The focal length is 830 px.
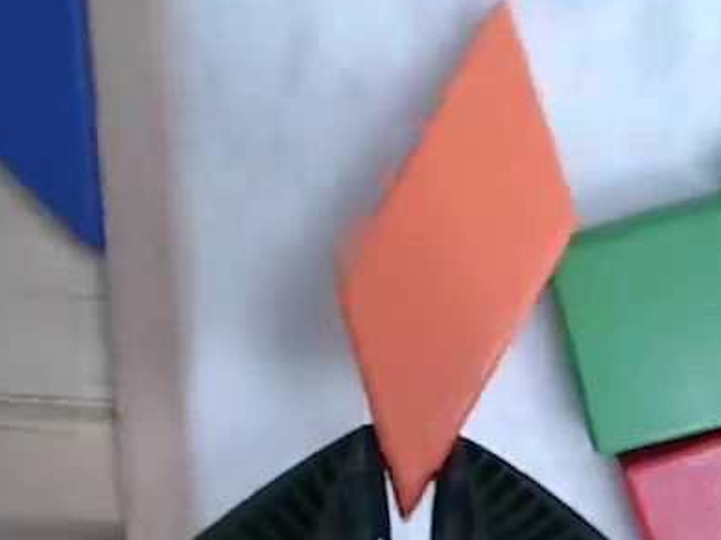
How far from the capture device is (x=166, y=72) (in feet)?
0.404

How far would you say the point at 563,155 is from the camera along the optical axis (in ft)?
0.402

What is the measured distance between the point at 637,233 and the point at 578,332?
1.7 centimetres

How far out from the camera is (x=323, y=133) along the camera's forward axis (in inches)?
4.96

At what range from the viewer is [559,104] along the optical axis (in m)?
0.121

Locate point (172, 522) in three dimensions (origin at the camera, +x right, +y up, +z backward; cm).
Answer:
(-3.1, -4.1, -13.6)

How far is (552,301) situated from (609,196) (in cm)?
1.8

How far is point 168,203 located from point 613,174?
65 mm

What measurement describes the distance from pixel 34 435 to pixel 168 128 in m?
0.057

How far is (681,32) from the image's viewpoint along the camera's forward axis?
0.117 m

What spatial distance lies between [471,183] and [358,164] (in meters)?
0.024

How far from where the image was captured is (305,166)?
12.8 centimetres

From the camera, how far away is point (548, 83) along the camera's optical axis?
4.74 inches

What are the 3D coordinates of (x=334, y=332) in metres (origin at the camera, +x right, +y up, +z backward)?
(-0.004, -0.010, -0.133)

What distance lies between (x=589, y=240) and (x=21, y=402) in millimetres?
94

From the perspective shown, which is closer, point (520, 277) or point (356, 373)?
point (520, 277)

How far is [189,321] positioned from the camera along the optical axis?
135mm

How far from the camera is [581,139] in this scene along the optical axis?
0.122 m

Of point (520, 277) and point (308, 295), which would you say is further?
point (308, 295)

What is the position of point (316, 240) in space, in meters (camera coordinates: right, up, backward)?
(-0.007, 0.004, -0.130)

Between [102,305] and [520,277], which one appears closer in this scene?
[520,277]
